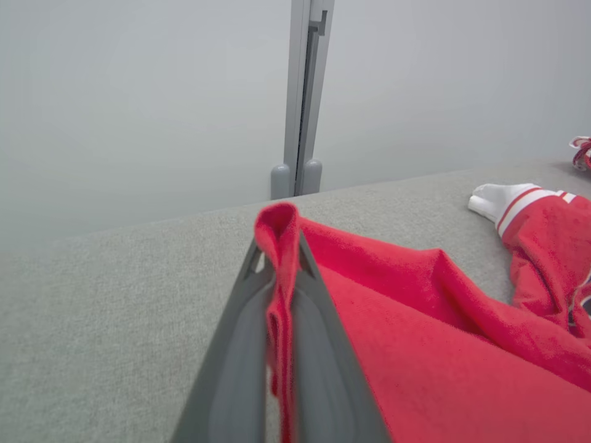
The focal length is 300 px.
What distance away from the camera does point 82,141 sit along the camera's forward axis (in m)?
0.44

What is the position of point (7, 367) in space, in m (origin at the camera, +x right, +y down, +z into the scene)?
(-0.170, 0.087, 0.166)

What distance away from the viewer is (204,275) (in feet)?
0.75

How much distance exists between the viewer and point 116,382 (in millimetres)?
164

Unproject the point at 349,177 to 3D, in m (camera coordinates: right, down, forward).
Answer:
(0.118, -0.097, 0.667)

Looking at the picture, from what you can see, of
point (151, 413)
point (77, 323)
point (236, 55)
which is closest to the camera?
point (151, 413)

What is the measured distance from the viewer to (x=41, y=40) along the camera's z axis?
13.77 inches

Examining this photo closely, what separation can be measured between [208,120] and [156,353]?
0.40m

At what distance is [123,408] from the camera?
0.15 m

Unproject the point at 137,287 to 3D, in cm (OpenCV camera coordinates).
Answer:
(-11.6, 4.9, 21.6)

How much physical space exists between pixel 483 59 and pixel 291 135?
40.4cm

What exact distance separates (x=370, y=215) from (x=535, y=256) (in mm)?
131

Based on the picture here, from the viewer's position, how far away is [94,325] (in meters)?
0.19

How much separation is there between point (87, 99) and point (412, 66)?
538mm

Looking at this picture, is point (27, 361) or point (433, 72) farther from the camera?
point (433, 72)

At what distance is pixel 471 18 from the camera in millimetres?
513

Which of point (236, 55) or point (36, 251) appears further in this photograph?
point (236, 55)

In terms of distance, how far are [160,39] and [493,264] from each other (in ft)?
1.54

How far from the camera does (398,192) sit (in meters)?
0.34

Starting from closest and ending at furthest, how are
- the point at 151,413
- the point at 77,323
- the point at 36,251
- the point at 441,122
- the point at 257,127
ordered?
the point at 151,413 < the point at 77,323 < the point at 36,251 < the point at 257,127 < the point at 441,122

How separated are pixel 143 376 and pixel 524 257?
0.28 m

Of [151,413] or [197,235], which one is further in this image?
[197,235]

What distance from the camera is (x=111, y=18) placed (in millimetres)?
360
